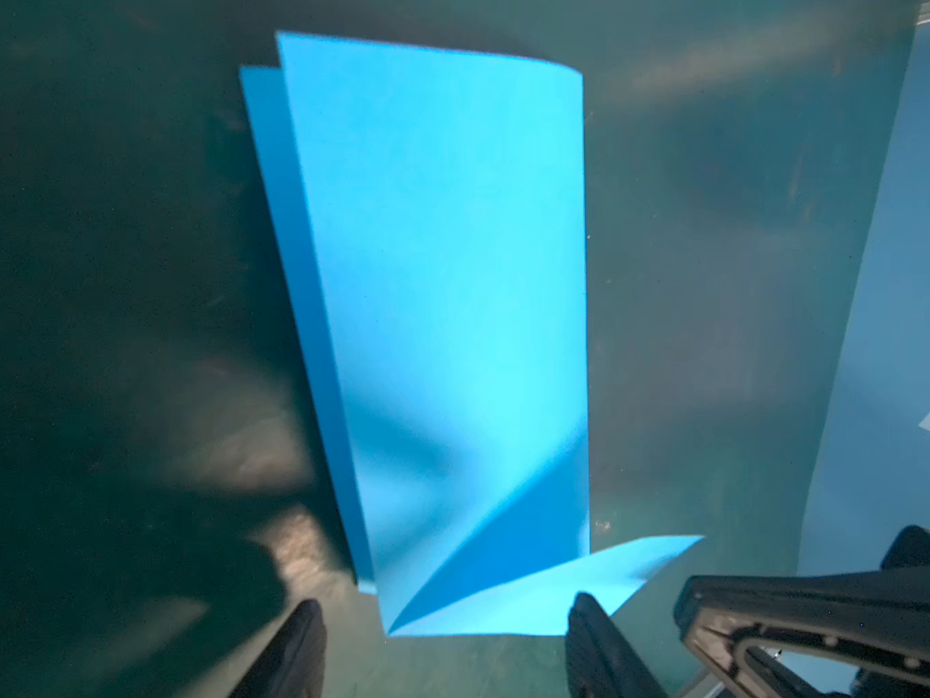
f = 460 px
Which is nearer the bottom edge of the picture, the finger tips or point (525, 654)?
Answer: point (525, 654)
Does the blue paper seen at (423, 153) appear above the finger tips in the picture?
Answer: yes
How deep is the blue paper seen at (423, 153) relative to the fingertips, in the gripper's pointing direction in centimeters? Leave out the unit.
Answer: 3.8
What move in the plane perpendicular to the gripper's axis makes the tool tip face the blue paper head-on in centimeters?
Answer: 0.3 left; 7.7 up
